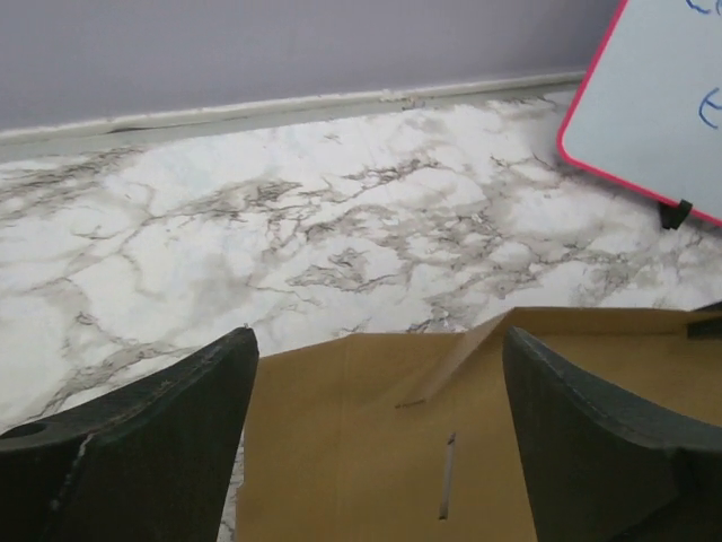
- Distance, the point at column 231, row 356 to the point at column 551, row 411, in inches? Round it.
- 3in or so.
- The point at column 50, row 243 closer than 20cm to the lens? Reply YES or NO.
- NO
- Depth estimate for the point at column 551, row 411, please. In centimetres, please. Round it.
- It's roughly 10cm from the lens.
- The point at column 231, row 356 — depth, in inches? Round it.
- Depth: 5in.
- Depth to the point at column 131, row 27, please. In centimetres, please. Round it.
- Its depth is about 39cm.
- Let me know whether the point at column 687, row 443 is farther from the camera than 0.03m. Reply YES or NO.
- YES
